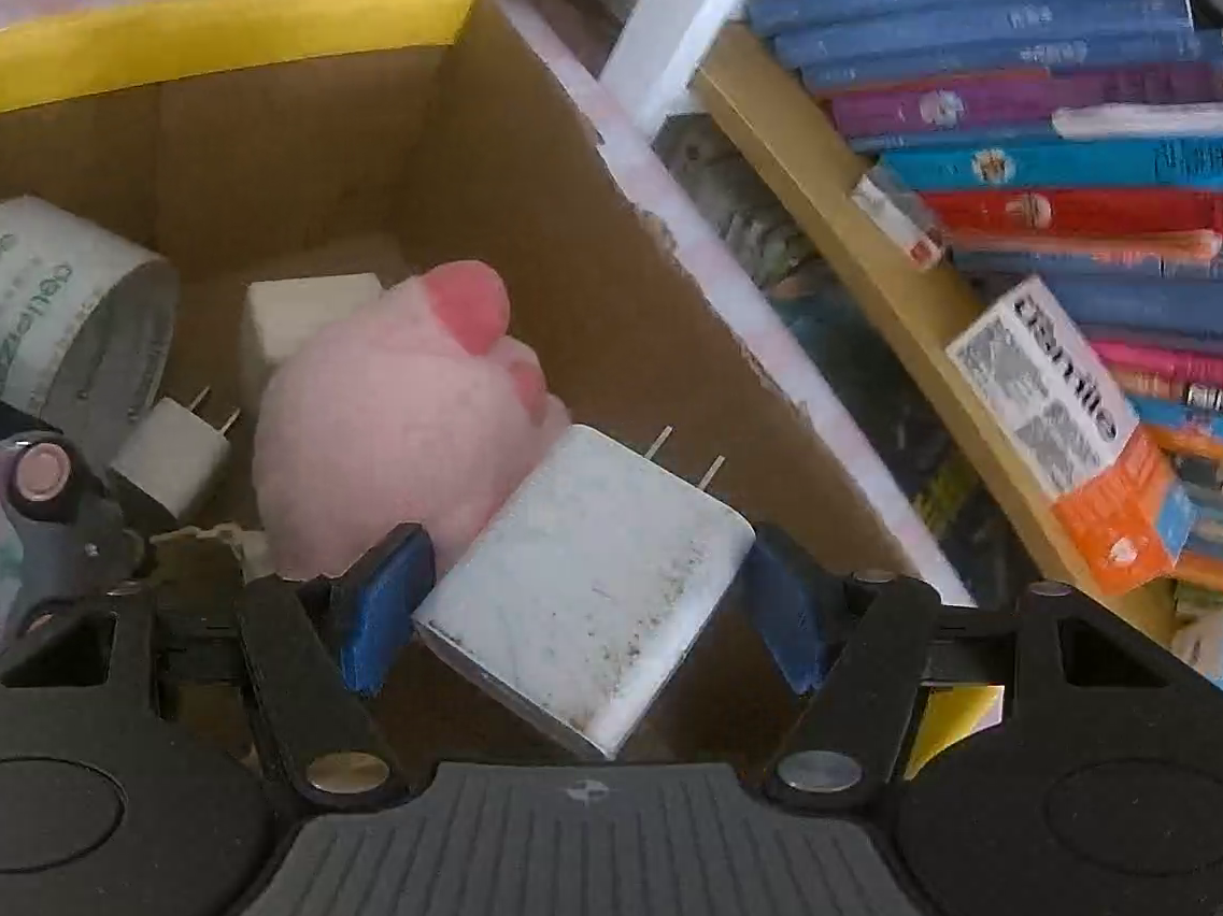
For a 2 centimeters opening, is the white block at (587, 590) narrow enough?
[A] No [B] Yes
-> A
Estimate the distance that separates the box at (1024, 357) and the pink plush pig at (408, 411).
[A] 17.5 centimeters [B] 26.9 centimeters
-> B
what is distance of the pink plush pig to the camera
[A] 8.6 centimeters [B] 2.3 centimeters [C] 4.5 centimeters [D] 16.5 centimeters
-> D
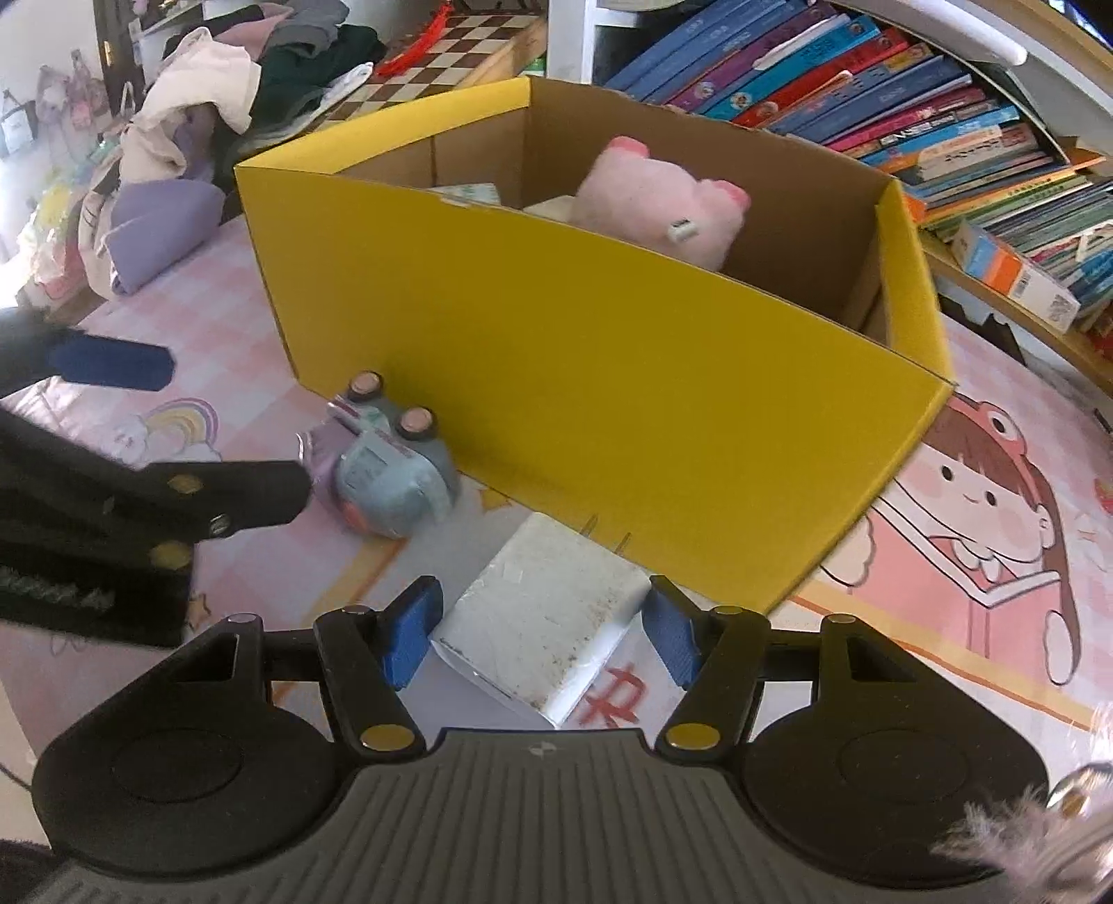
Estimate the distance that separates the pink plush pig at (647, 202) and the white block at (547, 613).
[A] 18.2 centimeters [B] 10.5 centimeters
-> A
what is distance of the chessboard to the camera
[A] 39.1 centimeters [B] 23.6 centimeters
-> A
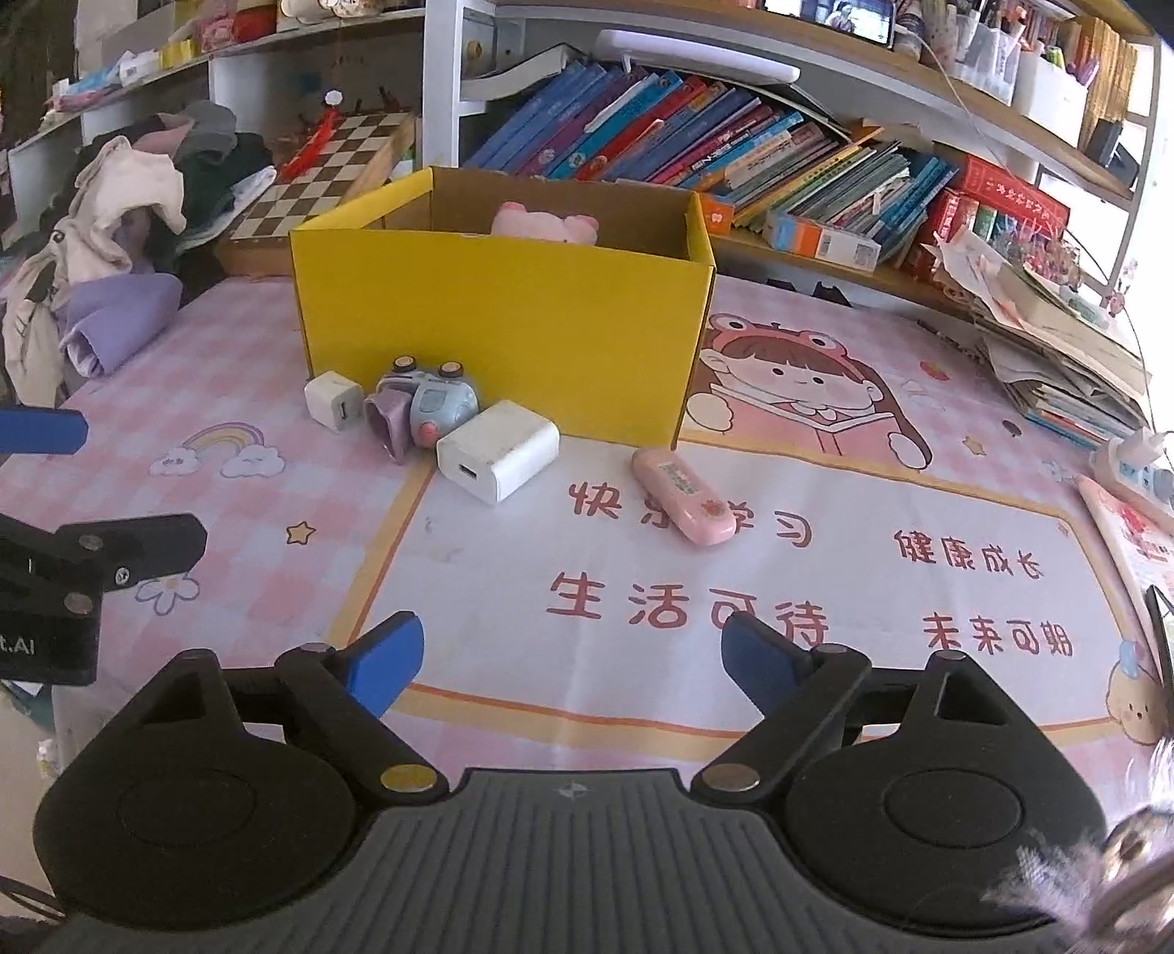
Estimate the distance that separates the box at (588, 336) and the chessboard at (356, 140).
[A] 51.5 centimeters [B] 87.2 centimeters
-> A
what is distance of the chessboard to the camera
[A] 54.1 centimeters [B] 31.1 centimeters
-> A
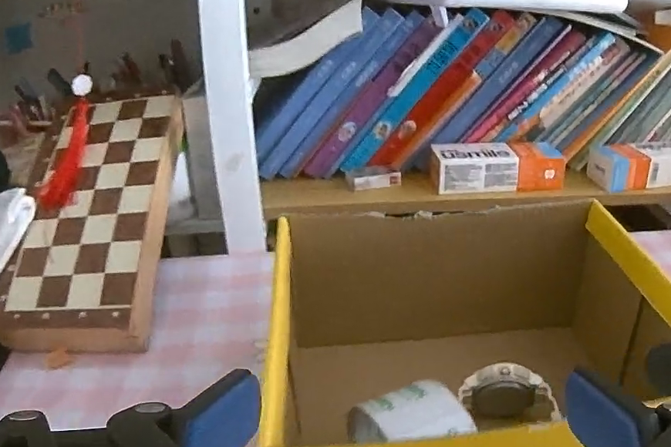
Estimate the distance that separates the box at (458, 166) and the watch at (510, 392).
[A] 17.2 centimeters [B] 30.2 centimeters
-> B
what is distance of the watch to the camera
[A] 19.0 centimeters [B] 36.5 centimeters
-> B
